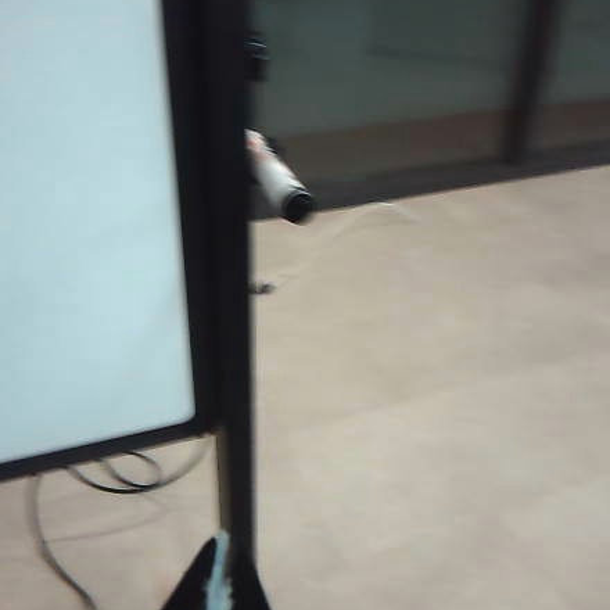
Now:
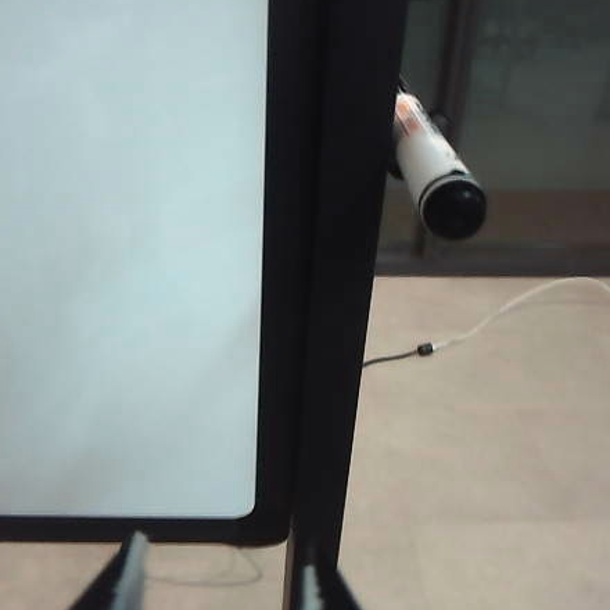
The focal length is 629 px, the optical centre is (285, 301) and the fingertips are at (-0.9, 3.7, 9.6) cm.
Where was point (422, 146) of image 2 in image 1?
[270, 169]
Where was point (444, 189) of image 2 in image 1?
[293, 200]
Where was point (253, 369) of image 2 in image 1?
[179, 325]
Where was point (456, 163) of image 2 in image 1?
[295, 181]
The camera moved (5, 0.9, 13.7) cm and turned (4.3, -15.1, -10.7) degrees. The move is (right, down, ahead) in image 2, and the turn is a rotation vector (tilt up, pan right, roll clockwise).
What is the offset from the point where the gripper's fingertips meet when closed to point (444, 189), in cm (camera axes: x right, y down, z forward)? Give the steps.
Match in image 1: (293, 200)
Lens distortion: small
Without the rotation = (293, 200) rotated by (-4.3, 15.1, 10.7) degrees = (477, 264)
Parallax in y = 264 − 189 = 75 px
Pixels from centre = 264 − 301 = -37 px
Depth = (focal length × move down − pixels from centre × move ahead) / parallax = (629 × 0.9 − (-37) × 13.7) / 75 = (566.1 − (-506.9)) / 75 = 1073 / 75 = 14.3 cm
Right of the camera = (x − centre x) × depth / focal length = (444 − 285) × 14.3 / 629 = 3.6 cm
Down from the camera = (y − centre y) × depth / focal length = (189 − 301) × 14.3 / 629 = -2.5 cm
From the fingertips = (right, down, depth) − fingertips = (3.6, -2.5, 14.3) − (-0.9, 3.7, 9.6) = (4.5, -6.2, 4.7) cm
Would the fingertips close on that exact spot? no
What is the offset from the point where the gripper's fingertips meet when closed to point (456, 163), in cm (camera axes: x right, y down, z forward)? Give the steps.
Match in image 1: (295, 181)
Lens distortion: small
Without the rotation = (295, 181) rotated by (-4.3, 15.1, 10.7) degrees = (482, 245)
Parallax in y = 245 − 163 = 82 px
Pixels from centre = 245 − 301 = -56 px
Depth = (focal length × move down − pixels from centre × move ahead) / parallax = (629 × 0.9 − (-56) × 13.7) / 82 = (566.1 − (-767.2)) / 82 = 1333.3 / 82 = 16.3 cm
Right of the camera = (x − centre x) × depth / focal length = (456 − 285) × 16.3 / 629 = 4.4 cm
Down from the camera = (y − centre y) × depth / focal length = (163 − 301) × 16.3 / 629 = -3.6 cm
From the fingertips = (right, down, depth) − fingertips = (4.4, -3.6, 16.3) − (-0.9, 3.7, 9.6) = (5.3, -7.3, 6.7) cm
Would the fingertips close on that exact spot? no
